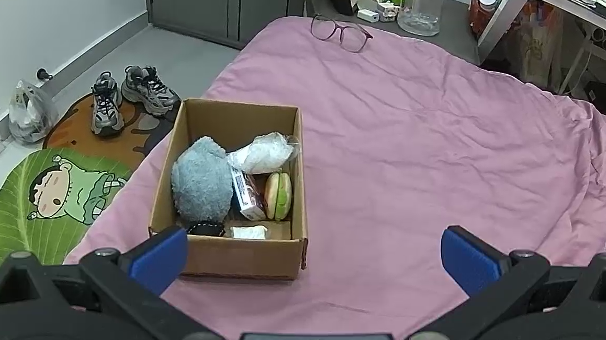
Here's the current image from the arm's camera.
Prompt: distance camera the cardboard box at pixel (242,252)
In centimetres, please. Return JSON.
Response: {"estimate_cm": 37.3}

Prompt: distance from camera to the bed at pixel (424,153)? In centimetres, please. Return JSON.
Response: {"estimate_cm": 60.5}

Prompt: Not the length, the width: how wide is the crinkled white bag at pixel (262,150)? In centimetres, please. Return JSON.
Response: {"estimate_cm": 4.7}

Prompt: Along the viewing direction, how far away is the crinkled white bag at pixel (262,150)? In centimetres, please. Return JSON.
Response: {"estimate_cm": 44.7}

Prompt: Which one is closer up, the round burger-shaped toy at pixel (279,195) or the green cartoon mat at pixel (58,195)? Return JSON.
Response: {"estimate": "round burger-shaped toy"}

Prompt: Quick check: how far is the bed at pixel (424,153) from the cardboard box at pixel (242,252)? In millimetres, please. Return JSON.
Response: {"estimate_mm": 351}

